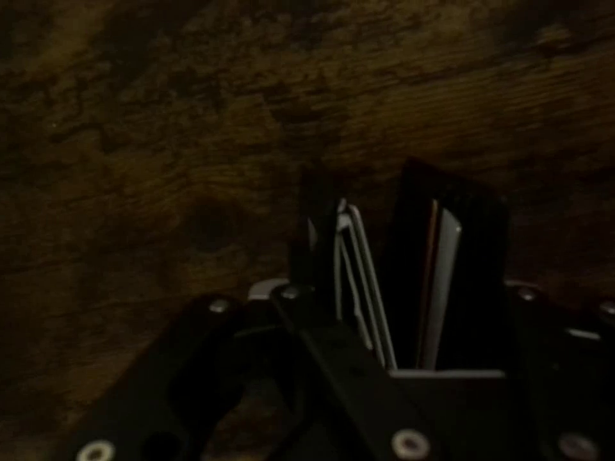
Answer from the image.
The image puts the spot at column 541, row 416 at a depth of 3.0 inches.
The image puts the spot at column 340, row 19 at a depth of 7.6 inches.
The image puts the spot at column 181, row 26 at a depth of 7.8 inches.
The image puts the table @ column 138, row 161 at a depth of 8.4 inches.
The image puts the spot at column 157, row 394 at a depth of 3.4 inches.
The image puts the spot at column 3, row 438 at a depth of 10.2 inches.
